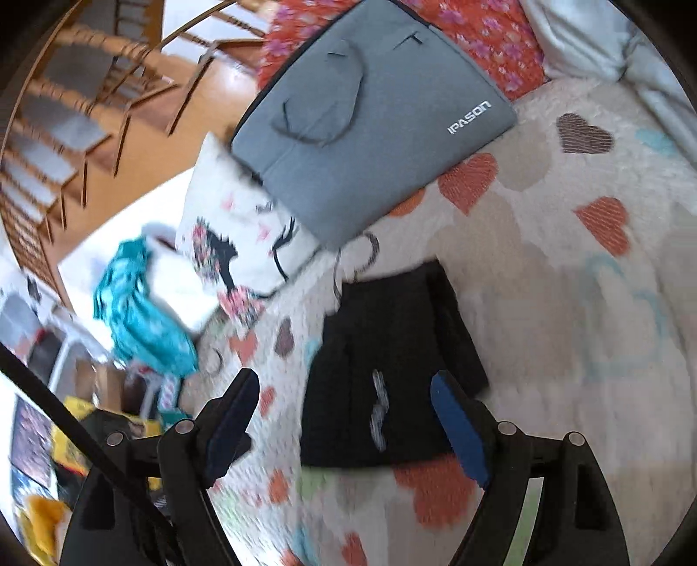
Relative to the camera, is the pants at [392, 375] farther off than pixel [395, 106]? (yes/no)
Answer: no
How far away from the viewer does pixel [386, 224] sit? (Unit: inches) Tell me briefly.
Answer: 14.8 inches.
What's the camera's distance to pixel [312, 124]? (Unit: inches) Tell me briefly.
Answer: 13.1 inches.
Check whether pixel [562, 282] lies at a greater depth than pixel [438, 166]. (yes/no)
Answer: no
